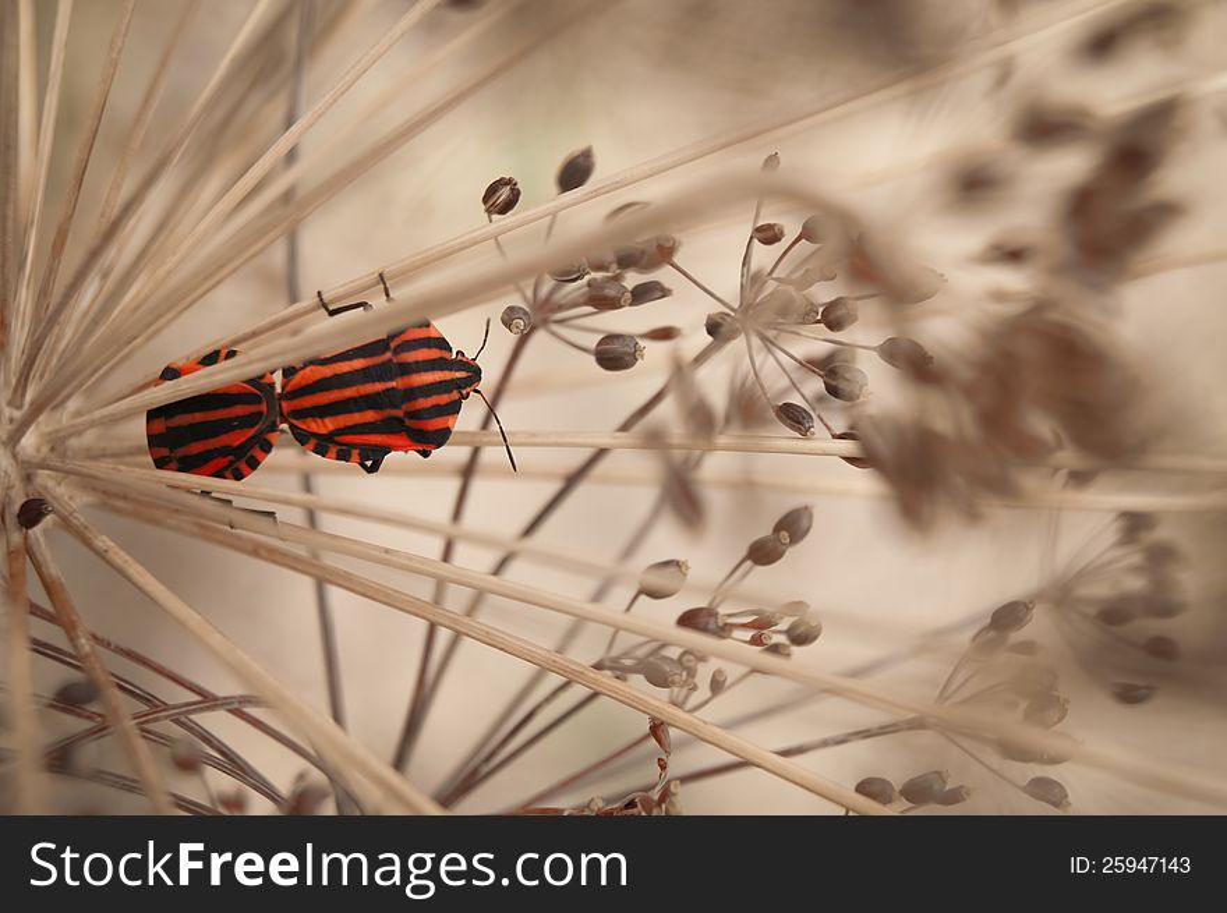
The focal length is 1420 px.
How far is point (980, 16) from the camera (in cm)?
8.6
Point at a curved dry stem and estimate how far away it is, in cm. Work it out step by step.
Location: (251, 672)
Endpoints: (48, 499), (438, 811)
Span in pixels = √((438 − 48)² + (811 − 499)²) = 499 px
Real span ≈ 2.4 cm
Distance from the camera = focal length × real span ÷ span in pixels = 1420 × 2.4 ÷ 499 = 6.8 cm
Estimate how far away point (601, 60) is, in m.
0.10
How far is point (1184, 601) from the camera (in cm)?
8.2
